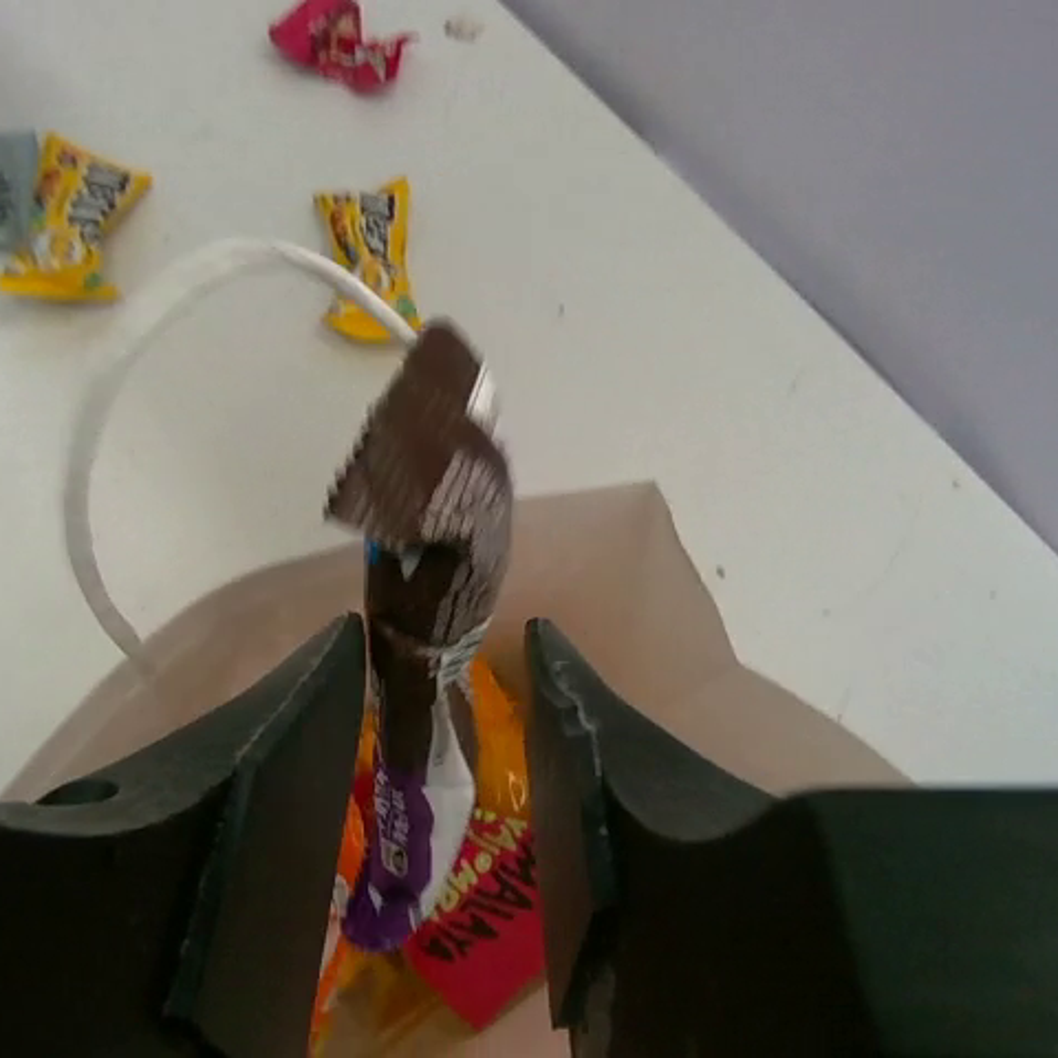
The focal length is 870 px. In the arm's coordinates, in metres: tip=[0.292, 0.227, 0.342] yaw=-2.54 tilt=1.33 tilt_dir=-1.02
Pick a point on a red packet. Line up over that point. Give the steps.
Red packet: at (474, 948)
Spot straight below the gripper: (442, 637)
Gap right in the image ≈ 0.046 m
Gap up in the image ≈ -0.049 m
Image right, in the arm's axes = (cos(yaw), sin(yaw)) = (cos(-2.54), sin(-2.54)) = (-0.824, -0.566)
Image up, in the arm's axes = (-sin(yaw), cos(yaw)) = (0.566, -0.824)
Move = gap right * image right + gap up * image up = 0.046 * (-0.824, -0.566) + (-0.049) * (0.566, -0.824) = (-0.066, 0.014) m
Target = tip + move = (0.292, 0.227) + (-0.066, 0.014) = (0.226, 0.241) m
Length of the move = sqrt((-0.066)^2 + 0.014^2) = 0.067 m
Lined up already (within 0.02 m)? 0.067 >= 0.02, so no
